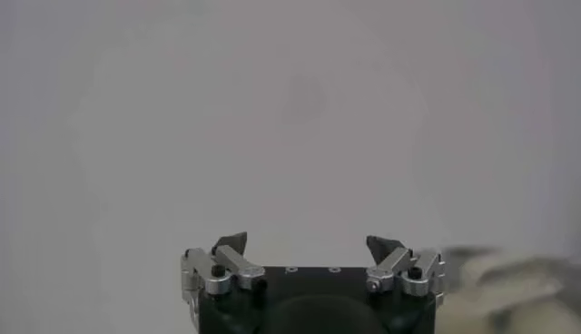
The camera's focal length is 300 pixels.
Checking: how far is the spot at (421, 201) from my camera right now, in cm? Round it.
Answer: 47cm.
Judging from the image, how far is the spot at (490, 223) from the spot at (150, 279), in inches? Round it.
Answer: 22in.
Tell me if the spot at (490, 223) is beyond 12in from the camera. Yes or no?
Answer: Yes.
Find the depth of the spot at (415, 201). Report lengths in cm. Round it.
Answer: 47cm.
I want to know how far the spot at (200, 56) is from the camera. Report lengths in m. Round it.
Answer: 0.44m.
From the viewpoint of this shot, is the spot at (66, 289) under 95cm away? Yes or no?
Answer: Yes.
